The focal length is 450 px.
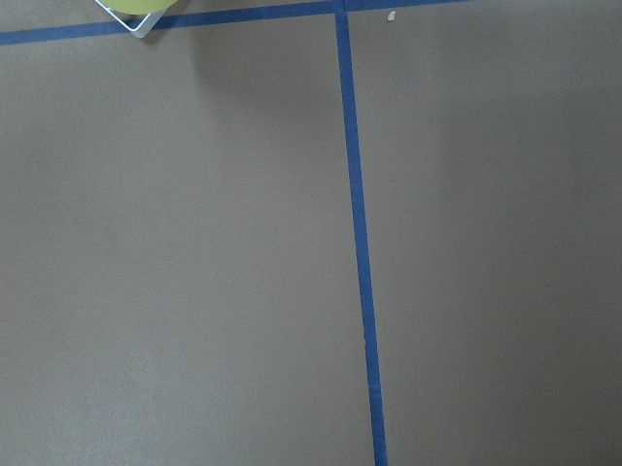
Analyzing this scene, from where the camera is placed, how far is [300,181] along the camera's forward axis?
358 millimetres

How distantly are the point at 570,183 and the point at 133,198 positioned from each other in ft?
1.14

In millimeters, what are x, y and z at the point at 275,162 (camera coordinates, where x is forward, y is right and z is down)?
(357, -28, -58)

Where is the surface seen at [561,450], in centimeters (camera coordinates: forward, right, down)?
(36.8, 20.4, 17.6)

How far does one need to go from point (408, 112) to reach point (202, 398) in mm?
282

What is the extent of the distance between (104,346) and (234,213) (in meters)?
0.15

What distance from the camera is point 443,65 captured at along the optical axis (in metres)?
0.35

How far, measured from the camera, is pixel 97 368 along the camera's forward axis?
36.3cm

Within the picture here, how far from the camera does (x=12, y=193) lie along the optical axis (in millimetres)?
357

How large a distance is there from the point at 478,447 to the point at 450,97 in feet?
0.93

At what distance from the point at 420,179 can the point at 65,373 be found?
0.32m

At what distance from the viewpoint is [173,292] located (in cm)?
36.1

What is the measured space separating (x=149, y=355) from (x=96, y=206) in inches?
4.97

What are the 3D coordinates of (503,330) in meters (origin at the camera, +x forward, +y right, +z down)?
(0.363, 0.155, 0.076)

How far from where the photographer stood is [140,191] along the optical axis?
14.06 inches

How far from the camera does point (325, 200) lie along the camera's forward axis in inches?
14.11

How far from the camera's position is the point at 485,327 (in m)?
0.36

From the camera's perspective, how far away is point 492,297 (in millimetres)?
362
